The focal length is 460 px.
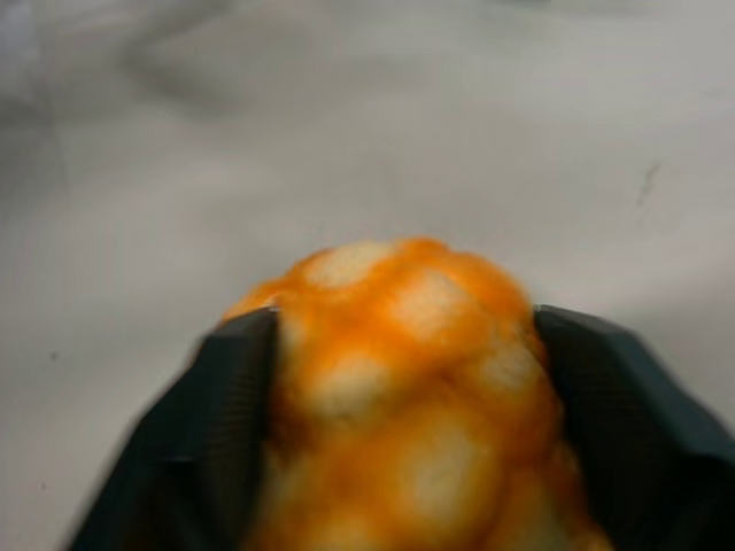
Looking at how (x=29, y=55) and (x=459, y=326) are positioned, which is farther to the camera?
(x=29, y=55)

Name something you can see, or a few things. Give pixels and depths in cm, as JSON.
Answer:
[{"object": "bun", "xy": [403, 343], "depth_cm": 7.7}]

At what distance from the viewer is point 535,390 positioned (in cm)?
8.0

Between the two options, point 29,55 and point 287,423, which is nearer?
point 287,423

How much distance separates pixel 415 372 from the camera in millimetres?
74

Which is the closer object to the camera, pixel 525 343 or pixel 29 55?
pixel 525 343

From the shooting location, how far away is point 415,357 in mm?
75

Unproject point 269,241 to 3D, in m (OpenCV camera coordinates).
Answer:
(-0.028, -0.010, 0.138)

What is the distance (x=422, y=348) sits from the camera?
0.076 meters

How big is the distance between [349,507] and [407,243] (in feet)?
0.178

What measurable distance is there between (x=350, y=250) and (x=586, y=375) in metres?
0.052

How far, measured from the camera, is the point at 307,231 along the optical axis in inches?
5.45

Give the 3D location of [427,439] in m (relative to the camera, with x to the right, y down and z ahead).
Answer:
(0.010, 0.025, 0.069)

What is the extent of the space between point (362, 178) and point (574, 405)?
9.5 centimetres

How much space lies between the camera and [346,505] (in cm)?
6.8

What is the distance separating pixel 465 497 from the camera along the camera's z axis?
66 millimetres

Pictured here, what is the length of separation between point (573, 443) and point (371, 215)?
0.084 meters

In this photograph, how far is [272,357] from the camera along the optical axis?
0.286ft
